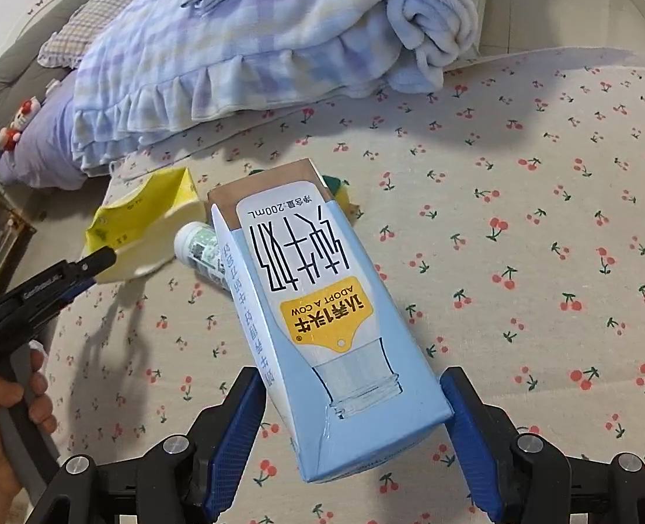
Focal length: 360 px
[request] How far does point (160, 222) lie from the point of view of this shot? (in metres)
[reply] 0.308m
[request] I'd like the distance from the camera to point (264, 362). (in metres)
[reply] 0.106m
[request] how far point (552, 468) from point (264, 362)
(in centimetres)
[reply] 8.4cm
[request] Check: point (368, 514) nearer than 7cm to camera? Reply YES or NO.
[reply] NO
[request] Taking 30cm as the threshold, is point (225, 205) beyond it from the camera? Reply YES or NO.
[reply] NO
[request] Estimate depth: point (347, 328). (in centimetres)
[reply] 10.5cm
